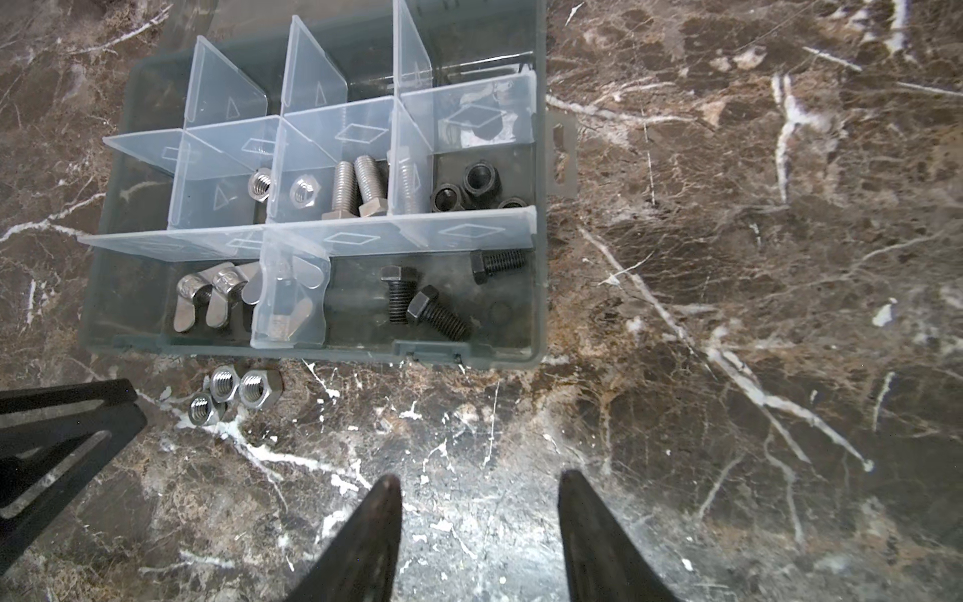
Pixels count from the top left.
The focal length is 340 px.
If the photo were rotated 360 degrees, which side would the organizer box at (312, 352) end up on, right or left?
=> left
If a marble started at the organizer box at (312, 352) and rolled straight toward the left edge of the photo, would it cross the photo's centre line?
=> no
